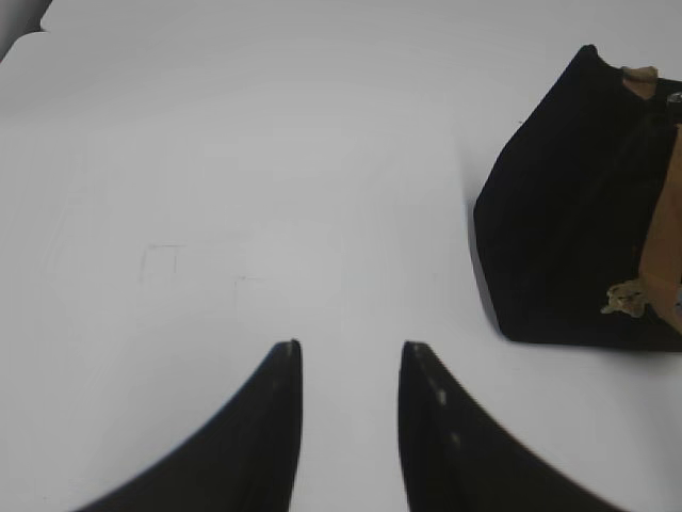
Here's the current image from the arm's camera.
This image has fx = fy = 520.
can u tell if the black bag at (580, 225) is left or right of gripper right
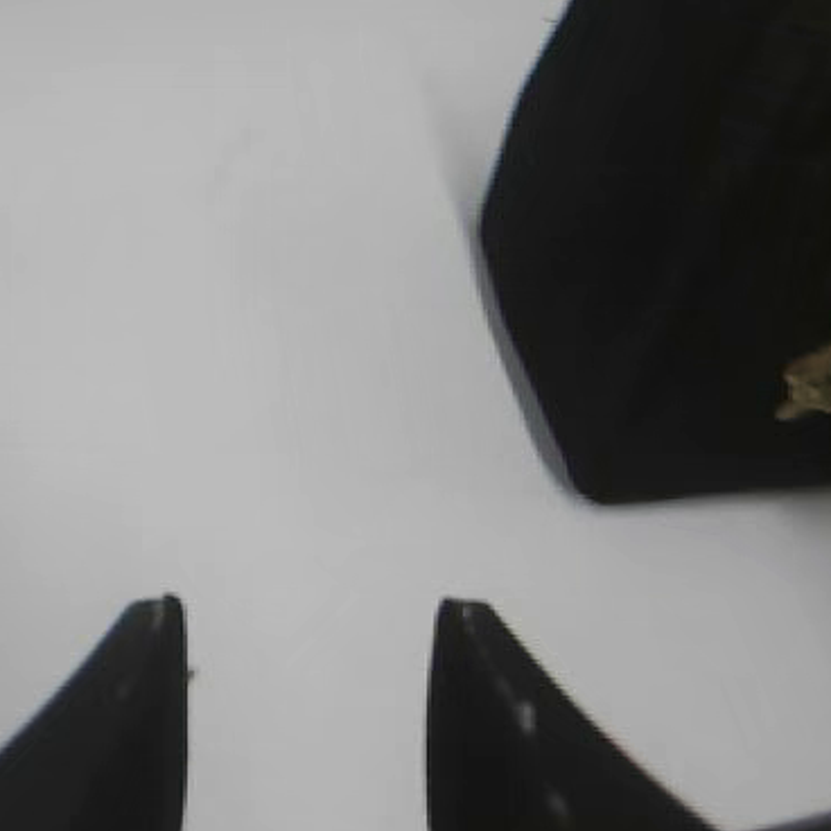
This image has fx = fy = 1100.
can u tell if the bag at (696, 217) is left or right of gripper right
